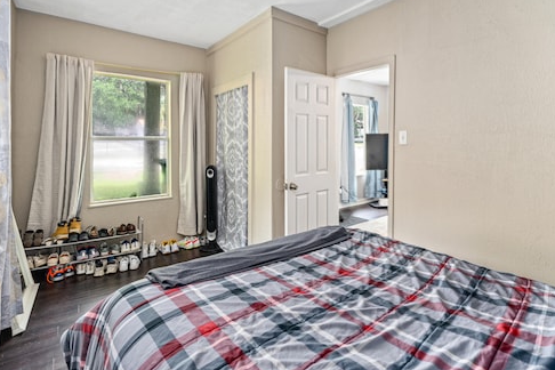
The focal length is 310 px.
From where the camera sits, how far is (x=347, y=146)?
5.91 meters

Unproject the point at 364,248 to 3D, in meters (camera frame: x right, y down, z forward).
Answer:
(0.50, 0.36, 1.81)

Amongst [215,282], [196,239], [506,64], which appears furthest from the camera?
[196,239]

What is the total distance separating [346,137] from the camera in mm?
5858

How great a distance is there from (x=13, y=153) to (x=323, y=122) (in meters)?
3.04

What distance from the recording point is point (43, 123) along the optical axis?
289 cm

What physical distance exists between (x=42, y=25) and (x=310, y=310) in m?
3.58

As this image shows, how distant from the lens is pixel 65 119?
9.73 ft

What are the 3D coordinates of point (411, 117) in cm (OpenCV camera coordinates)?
(110, -56, 252)

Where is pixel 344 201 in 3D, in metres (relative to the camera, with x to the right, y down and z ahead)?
(1.27, 0.30, 5.94)

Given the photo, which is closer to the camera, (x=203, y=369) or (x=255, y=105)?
(x=203, y=369)

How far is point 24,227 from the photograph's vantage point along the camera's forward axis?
9.62 feet

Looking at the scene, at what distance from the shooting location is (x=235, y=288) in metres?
1.31

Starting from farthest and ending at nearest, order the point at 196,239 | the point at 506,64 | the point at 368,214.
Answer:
the point at 368,214
the point at 196,239
the point at 506,64

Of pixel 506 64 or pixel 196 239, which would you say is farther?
pixel 196 239

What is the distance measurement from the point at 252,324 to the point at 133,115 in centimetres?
325

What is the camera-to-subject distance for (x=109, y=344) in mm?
1051

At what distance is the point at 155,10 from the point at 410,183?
2803 millimetres

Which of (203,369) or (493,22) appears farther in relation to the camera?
(493,22)

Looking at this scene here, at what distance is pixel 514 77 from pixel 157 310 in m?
2.41

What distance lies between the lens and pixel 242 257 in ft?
5.22

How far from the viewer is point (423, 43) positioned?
7.87 feet

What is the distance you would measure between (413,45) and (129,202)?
3317mm
